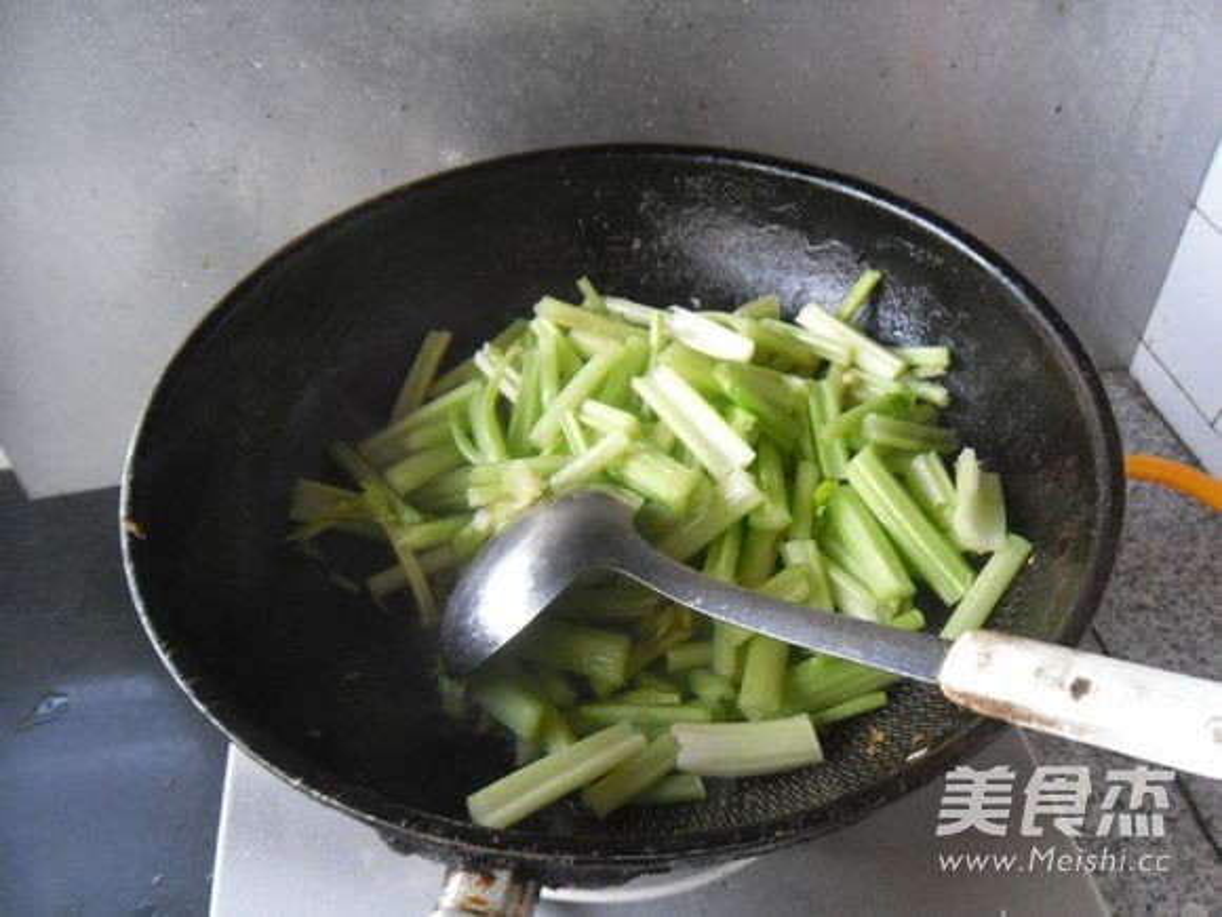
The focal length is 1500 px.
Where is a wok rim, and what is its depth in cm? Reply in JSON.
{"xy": [708, 844], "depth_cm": 38.5}
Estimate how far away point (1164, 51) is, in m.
0.588
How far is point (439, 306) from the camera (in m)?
0.576
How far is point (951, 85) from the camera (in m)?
0.591
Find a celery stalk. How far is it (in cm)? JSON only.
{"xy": [553, 776], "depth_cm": 45.2}
